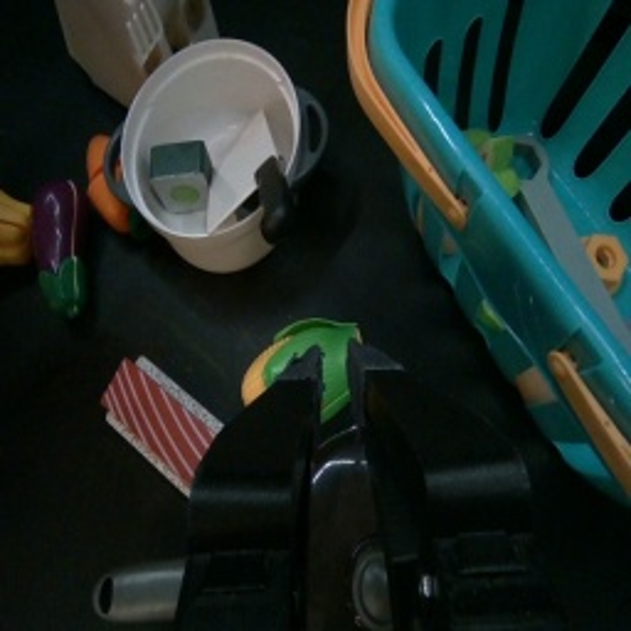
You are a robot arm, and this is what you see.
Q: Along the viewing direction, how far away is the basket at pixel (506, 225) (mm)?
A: 132 mm
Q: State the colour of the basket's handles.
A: The basket's handles are orange.
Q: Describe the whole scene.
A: A black gripper reaches over a dark surface scattered with toy food, including an eggplant and a piece of corn with green husk. A white toy pot with items inside stands toward the upper left, and a plastic basket holding a few toys is on the right. A striped red and white piece lies to the left of the gripper.
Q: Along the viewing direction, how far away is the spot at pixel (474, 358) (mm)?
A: 246 mm
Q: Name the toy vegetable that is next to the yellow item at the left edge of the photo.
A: A toy eggplant is next to the yellow item.
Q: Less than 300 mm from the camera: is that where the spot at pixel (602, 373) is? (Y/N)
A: Y
